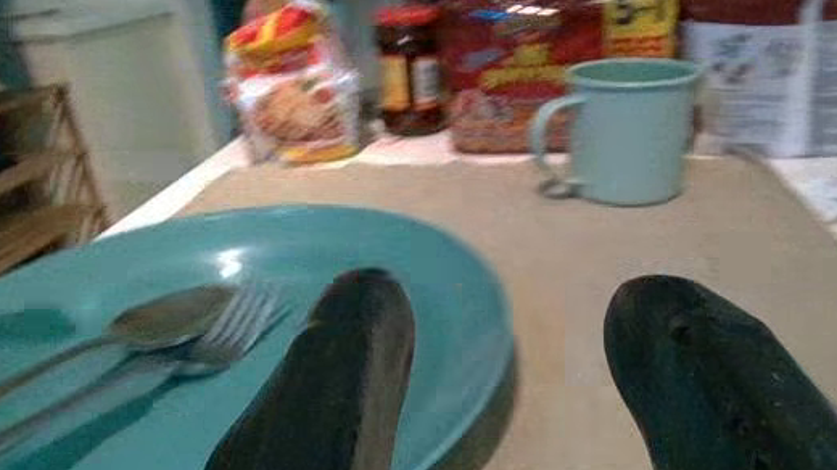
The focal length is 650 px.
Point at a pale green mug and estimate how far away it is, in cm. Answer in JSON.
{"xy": [631, 105], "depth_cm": 37.8}
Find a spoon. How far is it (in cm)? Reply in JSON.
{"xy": [169, 321], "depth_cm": 28.0}
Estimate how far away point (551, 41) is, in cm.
47.1
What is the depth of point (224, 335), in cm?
27.4
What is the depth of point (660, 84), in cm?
37.1
